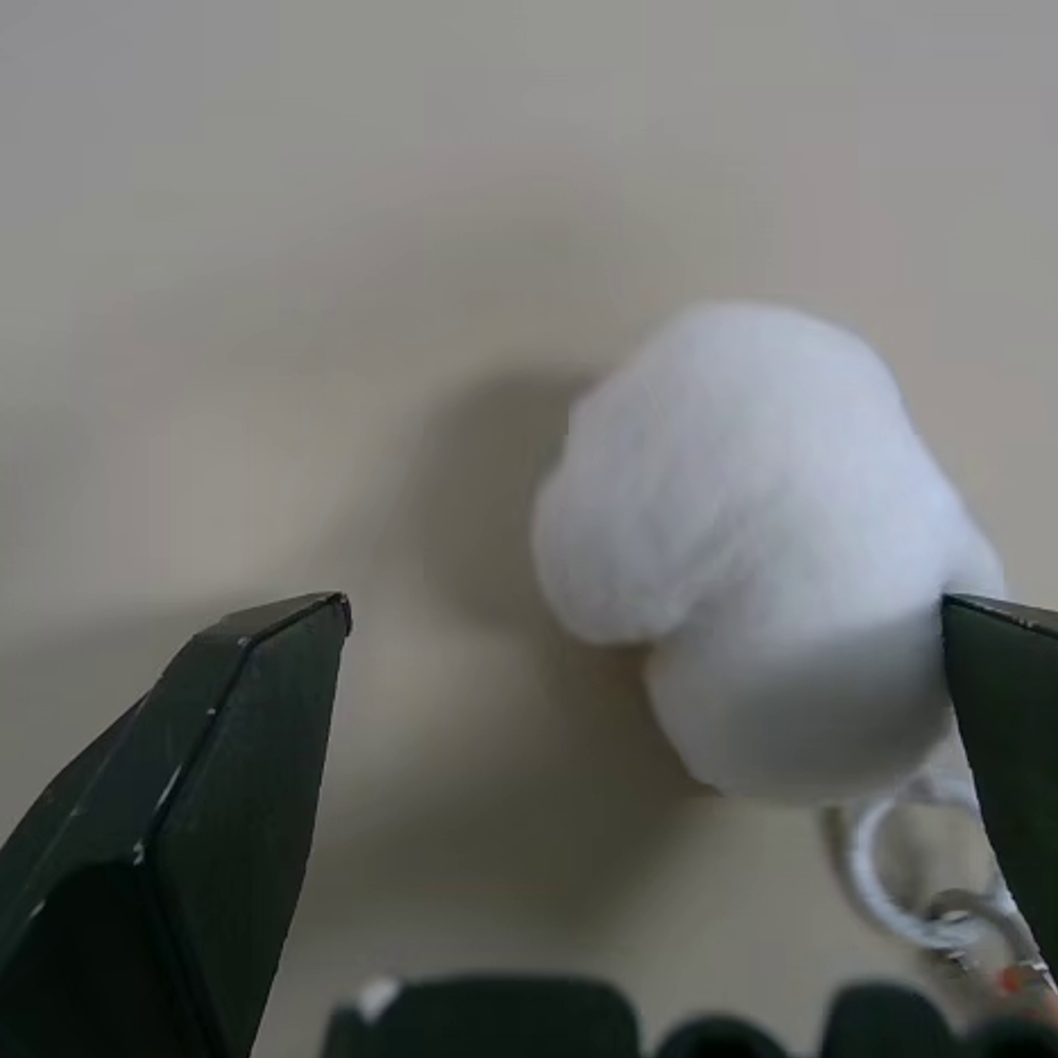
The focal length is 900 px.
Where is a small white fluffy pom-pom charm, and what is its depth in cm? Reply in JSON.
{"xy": [746, 515], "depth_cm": 9.3}
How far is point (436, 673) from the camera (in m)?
0.116
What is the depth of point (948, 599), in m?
0.097
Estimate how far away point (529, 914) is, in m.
0.107
